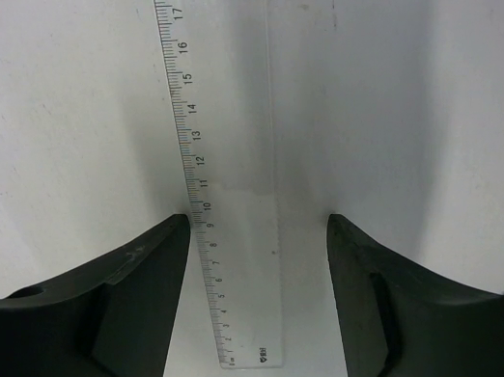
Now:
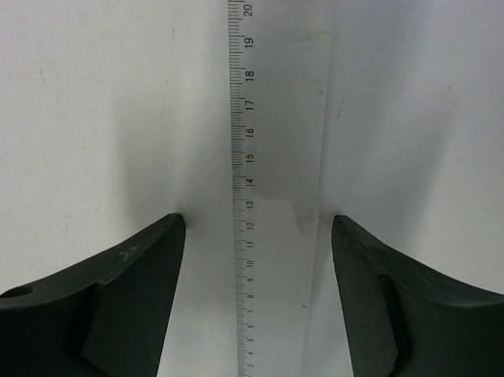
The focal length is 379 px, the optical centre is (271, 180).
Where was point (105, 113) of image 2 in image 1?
[116, 123]
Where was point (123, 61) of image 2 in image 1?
[109, 65]
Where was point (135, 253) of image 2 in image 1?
on the gripper
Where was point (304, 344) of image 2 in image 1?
hidden
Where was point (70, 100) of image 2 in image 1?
[82, 124]
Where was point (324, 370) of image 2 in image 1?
hidden
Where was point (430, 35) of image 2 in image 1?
out of view
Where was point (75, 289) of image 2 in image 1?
on the gripper
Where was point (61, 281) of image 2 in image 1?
on the gripper
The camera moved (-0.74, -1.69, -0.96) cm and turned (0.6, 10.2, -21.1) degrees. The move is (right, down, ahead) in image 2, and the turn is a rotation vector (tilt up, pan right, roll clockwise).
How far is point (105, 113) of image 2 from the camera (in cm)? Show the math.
Same point in image 1: (116, 123)
Lens distortion: small
Without the rotation = (116, 123) rotated by (-0.6, -10.2, 21.1) degrees = (67, 53)
Shift in y = 53 - 113 = -60 px
Pixels from centre = 53 - 180 = -127 px
Depth = (focal length * move down - pixels from centre * move ahead) / shift = (379 * (-1.69) - (-127) * (-0.96)) / (-60) = (-640.51 - 121.92) / (-60) = -762.43 / (-60) = 12.7 cm
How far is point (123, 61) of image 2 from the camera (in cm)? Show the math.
Same point in image 1: (109, 65)
Lens distortion: small
Without the rotation = (109, 65) rotated by (-0.6, -10.2, 21.1) degrees = (83, -8)
Shift in y = -8 - 61 = -69 px
Pixels from centre = -8 - 180 = -188 px
Depth = (focal length * move down - pixels from centre * move ahead) / shift = (379 * (-1.69) - (-188) * (-0.96)) / (-69) = (-640.51 - 180.48) / (-69) = -820.99 / (-69) = 11.9 cm
